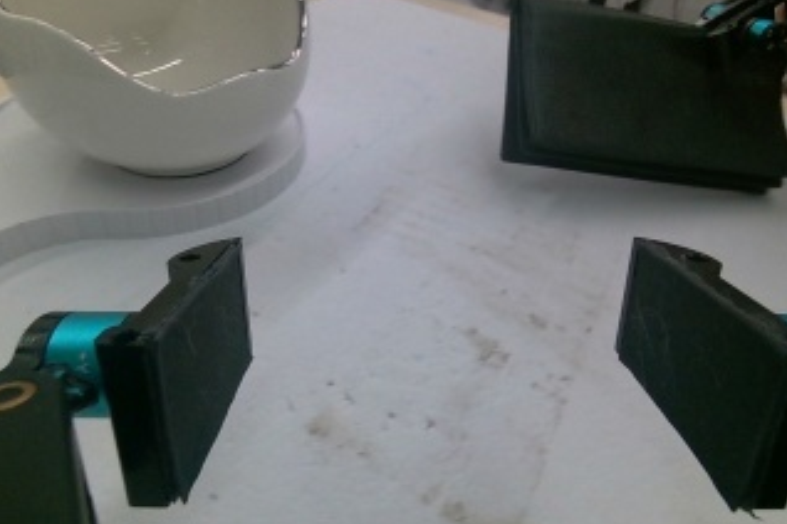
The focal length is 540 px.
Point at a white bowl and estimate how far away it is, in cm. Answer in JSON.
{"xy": [152, 60], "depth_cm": 29.0}
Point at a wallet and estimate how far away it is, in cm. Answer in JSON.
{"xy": [642, 100], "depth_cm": 32.3}
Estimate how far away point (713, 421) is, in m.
0.081
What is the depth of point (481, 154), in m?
0.343
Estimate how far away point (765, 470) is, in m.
0.072
